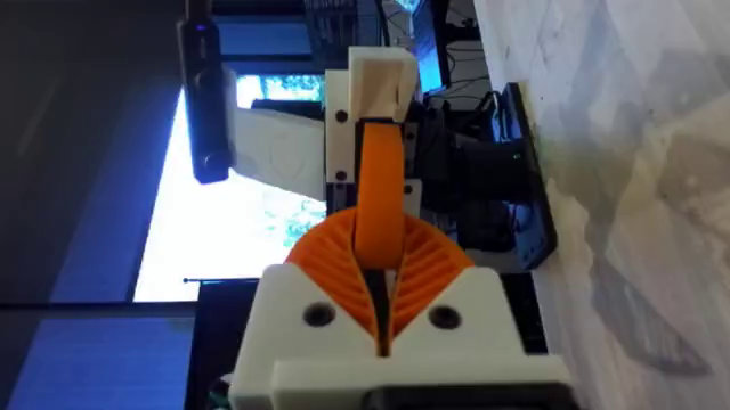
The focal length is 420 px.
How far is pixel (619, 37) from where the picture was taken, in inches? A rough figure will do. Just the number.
11
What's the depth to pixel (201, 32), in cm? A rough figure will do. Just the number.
30
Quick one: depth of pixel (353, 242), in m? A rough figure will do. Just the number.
0.15
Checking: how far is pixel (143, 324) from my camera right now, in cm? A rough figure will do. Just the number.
215
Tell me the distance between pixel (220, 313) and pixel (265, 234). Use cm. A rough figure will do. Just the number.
71
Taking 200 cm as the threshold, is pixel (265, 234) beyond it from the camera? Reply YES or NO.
YES
